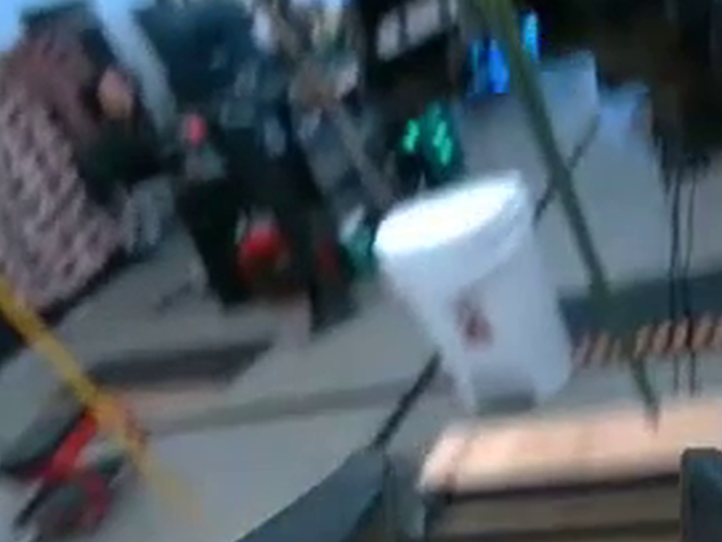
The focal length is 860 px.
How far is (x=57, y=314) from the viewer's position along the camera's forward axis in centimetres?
570.9

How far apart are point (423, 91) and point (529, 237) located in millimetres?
2071

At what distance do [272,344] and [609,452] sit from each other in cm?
336.5

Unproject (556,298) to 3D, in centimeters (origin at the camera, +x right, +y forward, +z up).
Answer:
(57.9, 249.7, -8.2)

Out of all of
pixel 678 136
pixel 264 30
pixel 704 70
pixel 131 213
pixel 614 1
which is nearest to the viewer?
pixel 614 1

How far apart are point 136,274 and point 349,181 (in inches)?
95.66

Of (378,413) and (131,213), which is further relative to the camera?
(131,213)

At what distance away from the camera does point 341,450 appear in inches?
111.20

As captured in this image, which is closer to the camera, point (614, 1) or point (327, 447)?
point (614, 1)

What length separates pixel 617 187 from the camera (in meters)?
3.827

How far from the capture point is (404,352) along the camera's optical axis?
3.261m

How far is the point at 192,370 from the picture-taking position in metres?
4.139

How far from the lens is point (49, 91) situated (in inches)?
213.36

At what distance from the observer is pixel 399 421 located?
2.817m

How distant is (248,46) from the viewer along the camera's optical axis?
14.537 feet

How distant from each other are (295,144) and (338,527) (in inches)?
159.44

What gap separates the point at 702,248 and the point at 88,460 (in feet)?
7.526

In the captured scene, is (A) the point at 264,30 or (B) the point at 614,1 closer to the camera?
(B) the point at 614,1

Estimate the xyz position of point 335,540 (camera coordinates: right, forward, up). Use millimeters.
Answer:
(-2, 77, -24)

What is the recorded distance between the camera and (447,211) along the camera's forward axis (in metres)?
2.501

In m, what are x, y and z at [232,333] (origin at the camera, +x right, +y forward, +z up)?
(-0.623, 4.387, -0.317)

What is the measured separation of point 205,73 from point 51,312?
2011 mm

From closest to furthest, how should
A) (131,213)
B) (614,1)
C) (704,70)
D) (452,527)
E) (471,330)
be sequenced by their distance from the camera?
1. (614,1)
2. (704,70)
3. (452,527)
4. (471,330)
5. (131,213)
